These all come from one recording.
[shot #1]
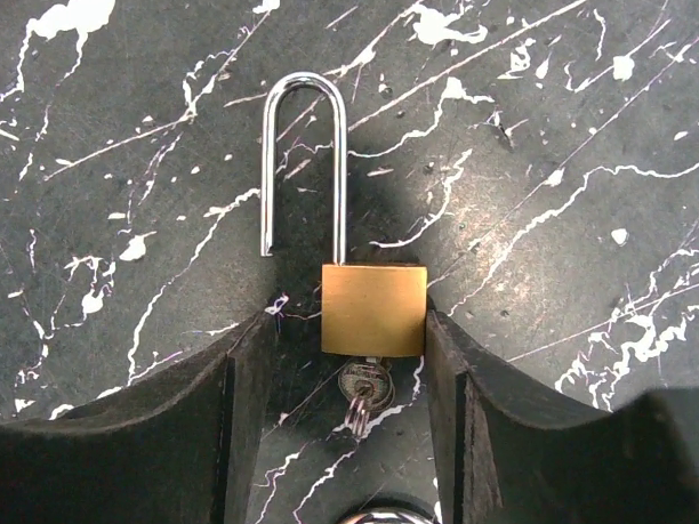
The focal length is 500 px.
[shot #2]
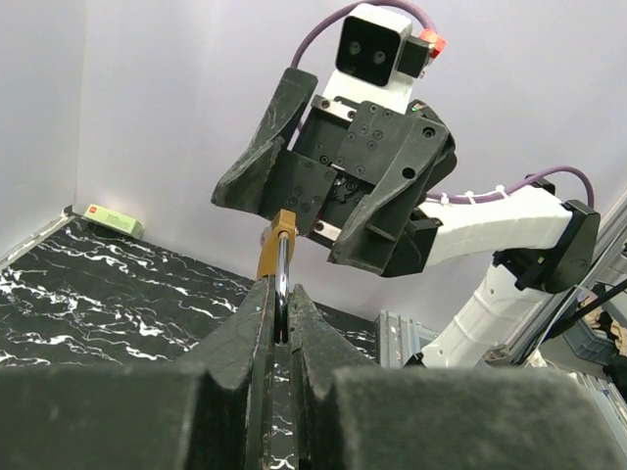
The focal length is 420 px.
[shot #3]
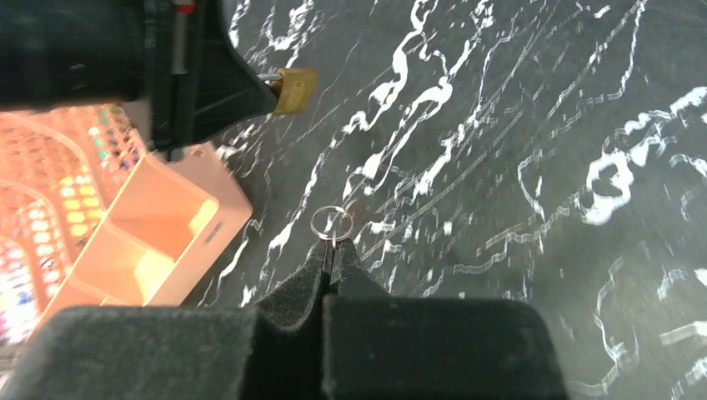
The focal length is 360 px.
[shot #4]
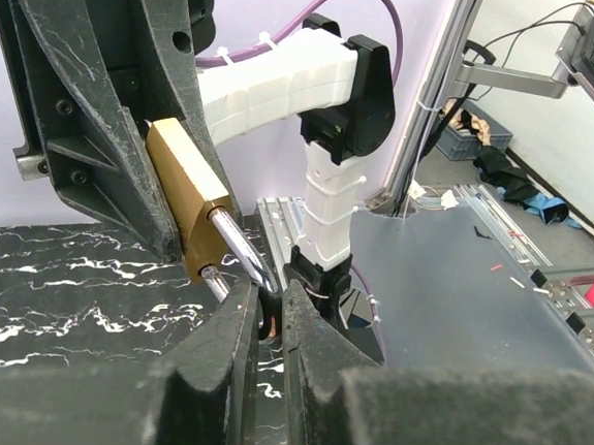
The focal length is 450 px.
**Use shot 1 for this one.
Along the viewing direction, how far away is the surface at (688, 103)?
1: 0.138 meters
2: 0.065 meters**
1

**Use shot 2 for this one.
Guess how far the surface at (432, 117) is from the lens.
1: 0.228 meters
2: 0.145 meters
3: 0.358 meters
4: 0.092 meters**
3

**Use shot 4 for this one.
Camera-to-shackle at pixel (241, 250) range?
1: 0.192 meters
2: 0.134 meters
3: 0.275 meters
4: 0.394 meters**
2

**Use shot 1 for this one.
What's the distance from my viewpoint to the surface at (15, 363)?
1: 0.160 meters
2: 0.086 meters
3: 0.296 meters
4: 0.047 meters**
1

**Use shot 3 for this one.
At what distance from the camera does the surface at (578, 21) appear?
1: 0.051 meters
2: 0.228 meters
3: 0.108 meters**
2

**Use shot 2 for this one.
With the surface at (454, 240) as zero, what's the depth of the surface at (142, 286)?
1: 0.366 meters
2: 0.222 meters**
1

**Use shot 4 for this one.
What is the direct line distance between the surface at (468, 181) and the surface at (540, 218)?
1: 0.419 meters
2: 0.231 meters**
1

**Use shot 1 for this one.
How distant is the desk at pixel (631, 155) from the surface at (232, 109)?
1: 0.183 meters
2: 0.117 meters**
2

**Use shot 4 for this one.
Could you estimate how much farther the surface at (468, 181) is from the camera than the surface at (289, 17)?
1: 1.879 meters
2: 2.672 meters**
1

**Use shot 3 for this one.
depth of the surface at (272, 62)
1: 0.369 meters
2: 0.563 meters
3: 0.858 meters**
1

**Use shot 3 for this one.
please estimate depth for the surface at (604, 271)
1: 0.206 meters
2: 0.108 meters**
1

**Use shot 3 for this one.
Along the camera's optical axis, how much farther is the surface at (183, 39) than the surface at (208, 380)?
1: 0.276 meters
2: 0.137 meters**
2

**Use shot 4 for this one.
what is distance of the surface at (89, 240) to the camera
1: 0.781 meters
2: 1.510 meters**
1

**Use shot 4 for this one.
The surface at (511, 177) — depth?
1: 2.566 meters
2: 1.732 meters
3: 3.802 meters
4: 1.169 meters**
1

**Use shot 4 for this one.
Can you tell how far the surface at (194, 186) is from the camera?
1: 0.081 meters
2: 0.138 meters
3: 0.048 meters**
2

